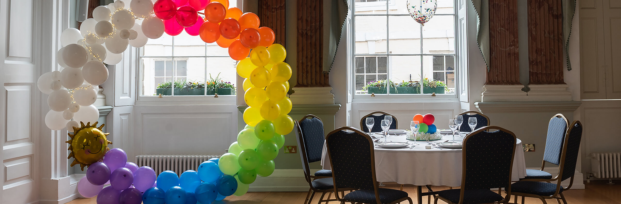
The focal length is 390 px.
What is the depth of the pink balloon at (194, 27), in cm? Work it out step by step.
Opposite edges: (186, 32), (203, 19)
Real size: about 18.1 cm
Size in pixels = sqrt((203 - 186)^2 + (32 - 19)^2) = 21 px
Distance from the camera = focal length * real size / size in pixels = 390 * 18.1 / 21 = 336.1 cm
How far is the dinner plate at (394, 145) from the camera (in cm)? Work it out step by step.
Opposite edges: (375, 144), (409, 144)
Real size: about 22.0 cm
Size in pixels = 409 - 375 = 34 px
Distance from the camera = focal length * real size / size in pixels = 390 * 22.0 / 34 = 252.4 cm
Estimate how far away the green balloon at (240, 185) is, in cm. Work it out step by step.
Opposite edges: (236, 174), (236, 196)
Real size: about 18.3 cm
Size in pixels = 196 - 174 = 22 px
Distance from the camera = focal length * real size / size in pixels = 390 * 18.3 / 22 = 324.4 cm
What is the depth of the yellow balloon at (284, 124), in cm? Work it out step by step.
Opposite edges: (272, 123), (294, 123)
Real size: about 17.9 cm
Size in pixels = 294 - 272 = 22 px
Distance from the camera = focal length * real size / size in pixels = 390 * 17.9 / 22 = 317.3 cm
